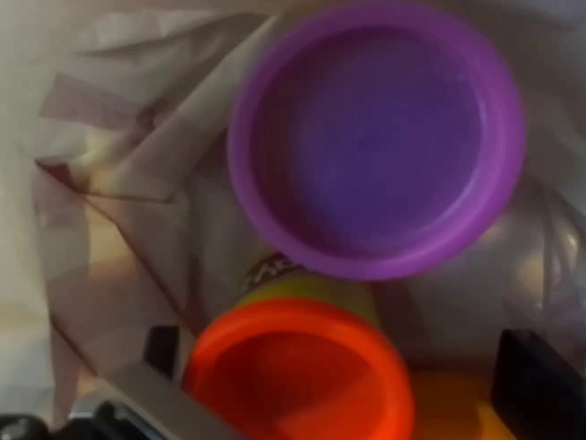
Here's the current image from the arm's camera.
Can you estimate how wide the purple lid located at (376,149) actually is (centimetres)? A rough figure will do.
5 cm.
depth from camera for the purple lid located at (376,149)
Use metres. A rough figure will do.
0.11 m.
